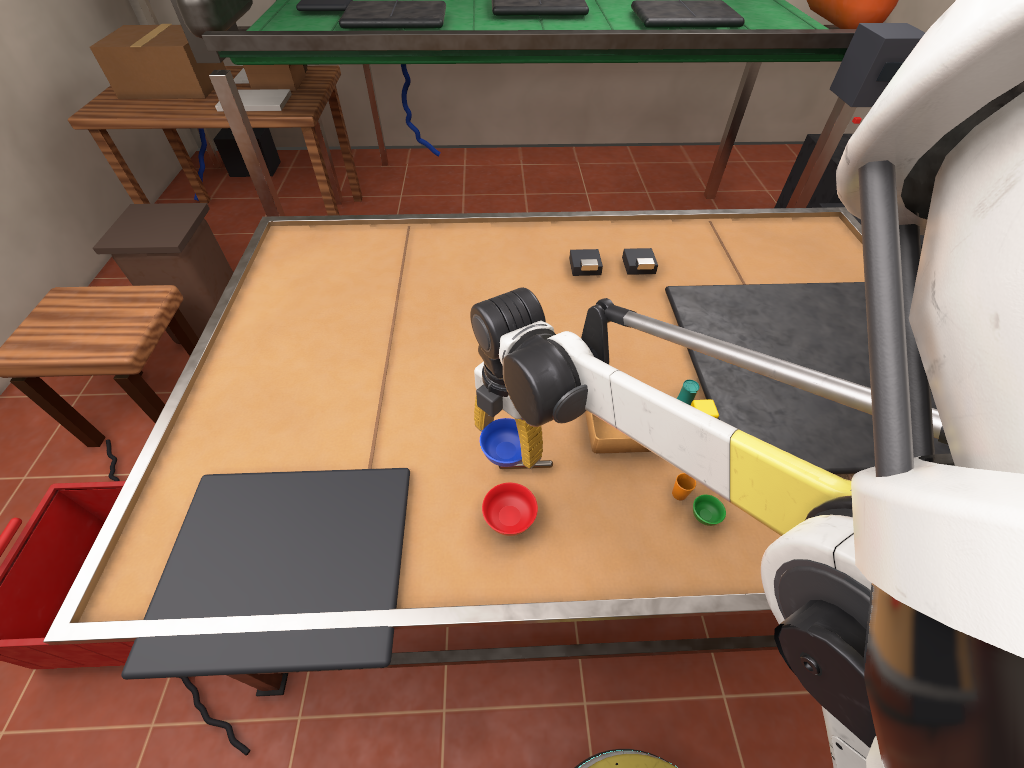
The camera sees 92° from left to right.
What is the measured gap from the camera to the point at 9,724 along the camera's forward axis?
4.674 feet

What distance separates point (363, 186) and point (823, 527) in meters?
3.668

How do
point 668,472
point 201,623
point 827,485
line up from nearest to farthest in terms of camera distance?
1. point 827,485
2. point 201,623
3. point 668,472

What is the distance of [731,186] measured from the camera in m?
3.451

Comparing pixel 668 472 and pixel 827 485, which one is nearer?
pixel 827 485

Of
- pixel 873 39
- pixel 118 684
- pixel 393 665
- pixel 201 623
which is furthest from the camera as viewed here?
pixel 873 39

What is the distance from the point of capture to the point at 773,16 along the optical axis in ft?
7.210

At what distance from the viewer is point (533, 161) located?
3664mm

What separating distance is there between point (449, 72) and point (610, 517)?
351.1cm

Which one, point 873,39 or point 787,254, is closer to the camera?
point 787,254

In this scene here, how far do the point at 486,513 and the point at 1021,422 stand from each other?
0.936 meters

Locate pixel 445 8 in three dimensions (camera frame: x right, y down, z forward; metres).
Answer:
(-0.287, -1.619, 2.126)

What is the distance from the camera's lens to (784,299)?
1.425 metres

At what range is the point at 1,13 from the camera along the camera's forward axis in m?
2.254

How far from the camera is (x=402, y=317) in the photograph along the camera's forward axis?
1391mm

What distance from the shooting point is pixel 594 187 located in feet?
11.239

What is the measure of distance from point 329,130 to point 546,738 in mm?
3991

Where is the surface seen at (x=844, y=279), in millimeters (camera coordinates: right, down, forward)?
(1024, -322, 1519)

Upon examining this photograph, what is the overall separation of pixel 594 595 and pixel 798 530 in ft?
2.373

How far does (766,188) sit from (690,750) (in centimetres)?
339.6

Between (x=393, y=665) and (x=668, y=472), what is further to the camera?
(x=393, y=665)

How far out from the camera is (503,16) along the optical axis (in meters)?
2.162

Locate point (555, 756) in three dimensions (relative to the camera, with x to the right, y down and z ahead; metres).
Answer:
(0.122, 1.048, 1.388)
